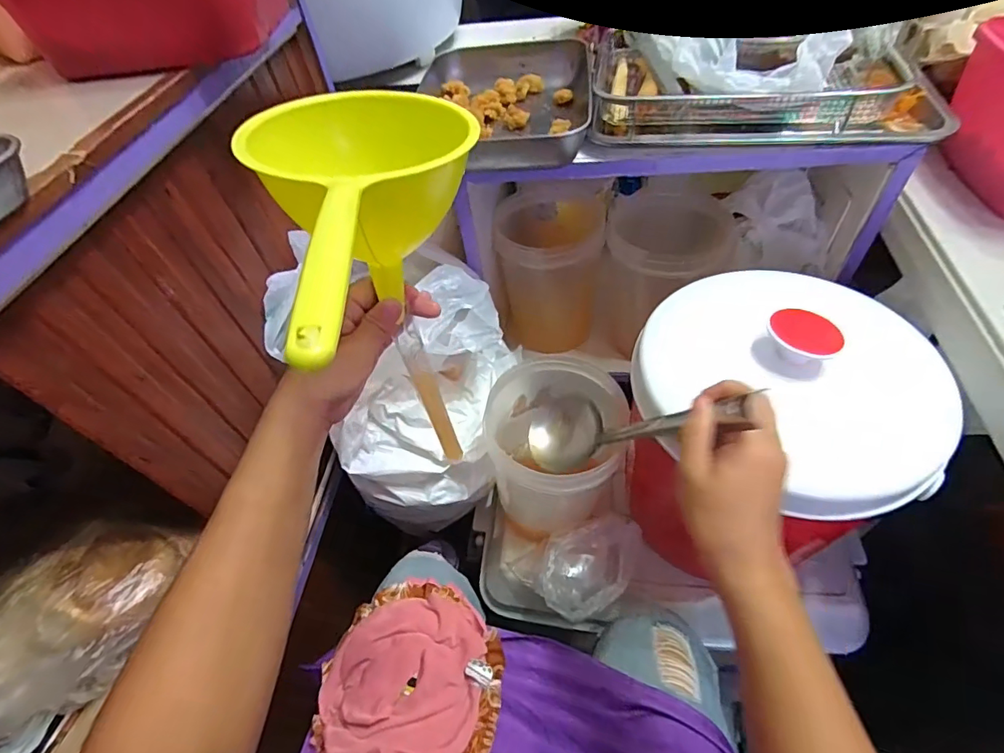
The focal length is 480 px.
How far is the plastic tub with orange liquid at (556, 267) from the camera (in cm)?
80.2
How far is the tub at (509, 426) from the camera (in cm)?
62.6
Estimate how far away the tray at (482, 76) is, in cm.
58.3
